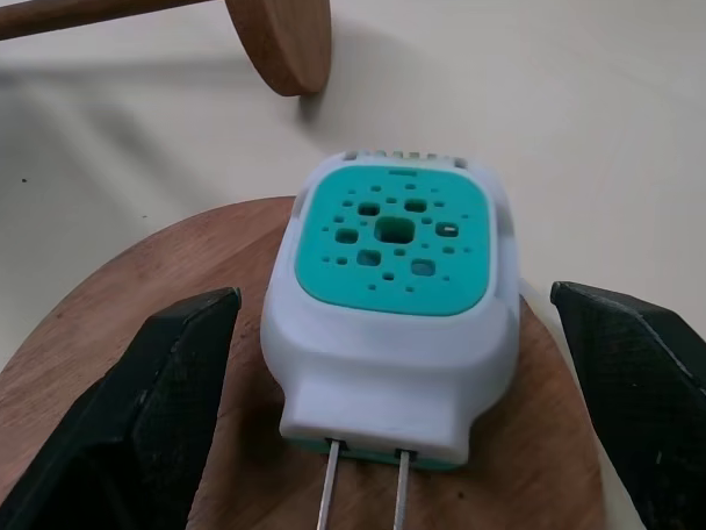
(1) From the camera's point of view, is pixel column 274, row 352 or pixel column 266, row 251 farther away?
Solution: pixel column 266, row 251
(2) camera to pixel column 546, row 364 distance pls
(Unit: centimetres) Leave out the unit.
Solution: 11.2
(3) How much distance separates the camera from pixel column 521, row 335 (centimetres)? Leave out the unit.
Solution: 11.7
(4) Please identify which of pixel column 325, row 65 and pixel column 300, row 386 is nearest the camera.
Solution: pixel column 300, row 386
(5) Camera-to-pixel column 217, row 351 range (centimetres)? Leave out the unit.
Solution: 9.0
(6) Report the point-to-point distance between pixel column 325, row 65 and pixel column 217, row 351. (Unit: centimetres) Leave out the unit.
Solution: 14.1
